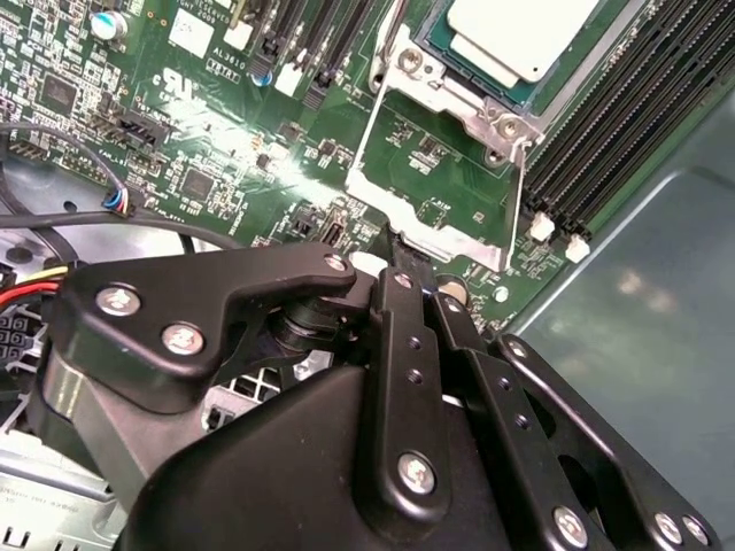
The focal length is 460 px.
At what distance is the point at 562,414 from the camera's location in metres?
0.107

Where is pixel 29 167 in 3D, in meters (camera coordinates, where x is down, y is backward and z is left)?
(-0.047, -0.199, 0.149)

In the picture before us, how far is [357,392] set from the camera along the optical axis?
8.5 cm

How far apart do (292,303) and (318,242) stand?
0.020 meters

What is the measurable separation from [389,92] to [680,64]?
0.358 feet

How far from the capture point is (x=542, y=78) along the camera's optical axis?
166 millimetres

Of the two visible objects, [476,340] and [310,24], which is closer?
[476,340]

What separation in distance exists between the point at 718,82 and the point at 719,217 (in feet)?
0.182

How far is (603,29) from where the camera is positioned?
0.531 ft

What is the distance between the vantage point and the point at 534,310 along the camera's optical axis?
22.3cm

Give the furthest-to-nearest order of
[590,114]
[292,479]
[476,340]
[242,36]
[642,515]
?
[590,114], [242,36], [476,340], [642,515], [292,479]

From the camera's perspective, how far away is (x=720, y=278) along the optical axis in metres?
0.149

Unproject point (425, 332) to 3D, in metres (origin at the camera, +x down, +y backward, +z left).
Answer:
(0.014, -0.104, -0.014)

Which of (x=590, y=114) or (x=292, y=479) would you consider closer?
(x=292, y=479)

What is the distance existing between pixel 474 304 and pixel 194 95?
0.155 m

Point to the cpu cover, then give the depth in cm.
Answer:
(365, 150), 18.5 cm

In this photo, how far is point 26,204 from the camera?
0.205m

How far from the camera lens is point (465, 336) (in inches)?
4.63
